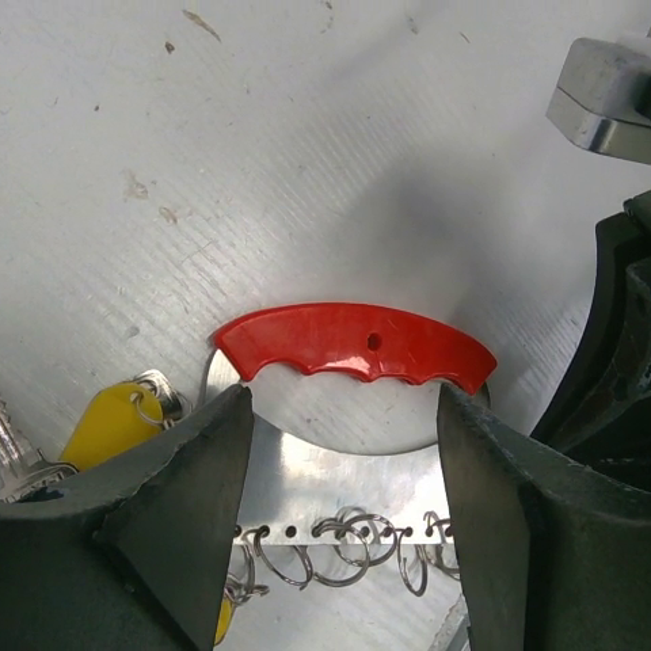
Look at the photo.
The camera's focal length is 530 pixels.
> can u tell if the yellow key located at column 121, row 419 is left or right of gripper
left
